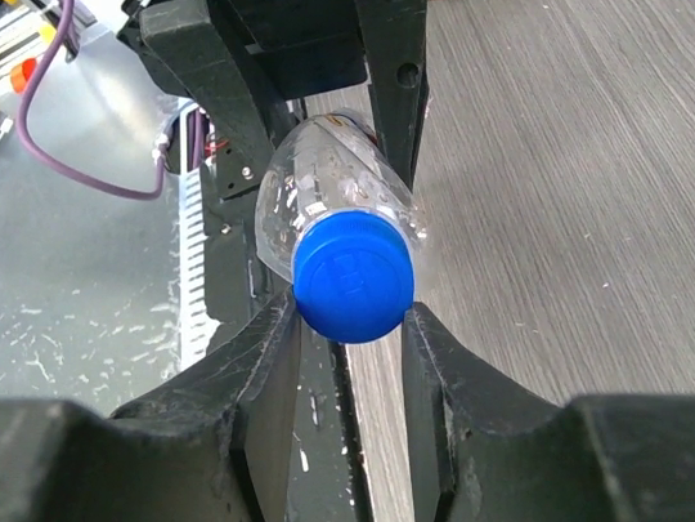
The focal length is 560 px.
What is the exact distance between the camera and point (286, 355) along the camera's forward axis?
0.101m

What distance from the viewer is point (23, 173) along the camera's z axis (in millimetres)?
665

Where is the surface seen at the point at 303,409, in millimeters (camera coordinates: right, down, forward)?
(-30, 101, 384)

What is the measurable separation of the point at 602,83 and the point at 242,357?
37.3cm

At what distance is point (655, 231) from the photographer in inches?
12.90

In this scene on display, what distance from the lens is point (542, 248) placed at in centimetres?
35.5

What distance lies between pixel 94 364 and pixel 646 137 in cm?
46.5

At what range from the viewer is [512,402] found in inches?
3.10

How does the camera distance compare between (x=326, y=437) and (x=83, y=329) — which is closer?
(x=326, y=437)

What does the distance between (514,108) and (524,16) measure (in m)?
0.090

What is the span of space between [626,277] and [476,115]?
0.167 metres

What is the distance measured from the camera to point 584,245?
343 millimetres

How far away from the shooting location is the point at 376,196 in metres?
0.162

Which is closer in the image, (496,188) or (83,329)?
(496,188)

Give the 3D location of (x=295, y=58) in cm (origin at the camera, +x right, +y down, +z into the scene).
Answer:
(-1.9, -7.6, 20.7)

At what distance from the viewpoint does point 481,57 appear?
17.26 inches

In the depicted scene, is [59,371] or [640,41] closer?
[640,41]
